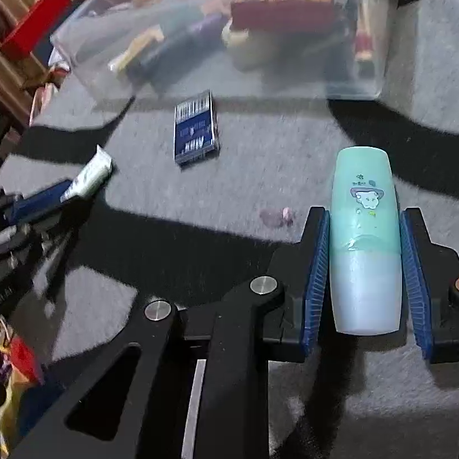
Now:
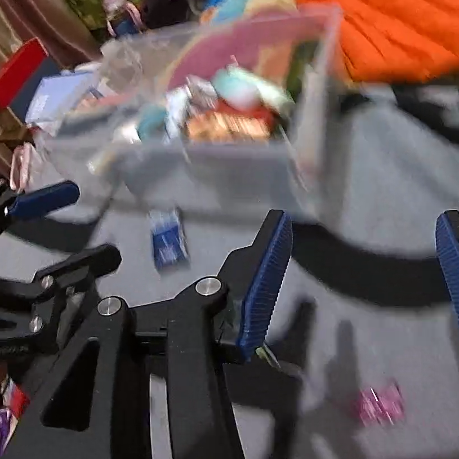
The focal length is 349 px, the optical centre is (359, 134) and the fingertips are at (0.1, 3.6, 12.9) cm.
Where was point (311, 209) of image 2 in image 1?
[373, 83]
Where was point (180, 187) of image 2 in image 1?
[216, 77]
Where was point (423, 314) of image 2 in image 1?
out of view
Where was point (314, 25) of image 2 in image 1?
out of view
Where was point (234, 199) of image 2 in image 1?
[279, 86]
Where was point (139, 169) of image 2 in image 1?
[168, 63]
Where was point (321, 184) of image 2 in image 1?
[383, 61]
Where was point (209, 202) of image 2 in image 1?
[250, 90]
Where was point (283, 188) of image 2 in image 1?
[338, 69]
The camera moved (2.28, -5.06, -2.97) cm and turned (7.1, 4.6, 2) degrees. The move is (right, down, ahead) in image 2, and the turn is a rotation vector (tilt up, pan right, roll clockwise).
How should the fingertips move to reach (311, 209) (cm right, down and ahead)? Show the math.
Same point in image 1: (373, 83)
Lens distortion: small
Without the rotation = (373, 83) rotated by (-7.1, -4.6, -2) degrees = (344, 127)
Parallax in y = 127 − 209 = -82 px
Pixels from centre = 127 − 134 = -7 px
Depth = (focal length × move down − pixels from centre × move ahead) / parallax = (349 × (-5.06) − (-7) × (-2.97)) / (-82) = (-1765.94 − 20.79) / (-82) = -1786.73 / (-82) = 21.8 cm
Right of the camera ≈ -3.1 cm
Down from the camera ≈ 4.8 cm
Offset = (right, down, depth) − fingertips = (-3.1, 4.8, 21.8) − (0.1, 3.6, 12.9) = (-3.2, 1.2, 8.9) cm
Between the fingers? no
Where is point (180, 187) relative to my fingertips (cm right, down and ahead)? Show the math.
Same point in image 1: (216, 77)
Lens distortion: too large to triangulate
Estimated depth ≈ 21.3 cm
Right of the camera ≈ -12.2 cm
Down from the camera ≈ 3.6 cm
Offset = (right, down, depth) − fingertips = (-12.2, 3.6, 21.3) − (0.1, 3.6, 12.9) = (-12.3, 0.0, 8.4) cm
Between the fingers? no
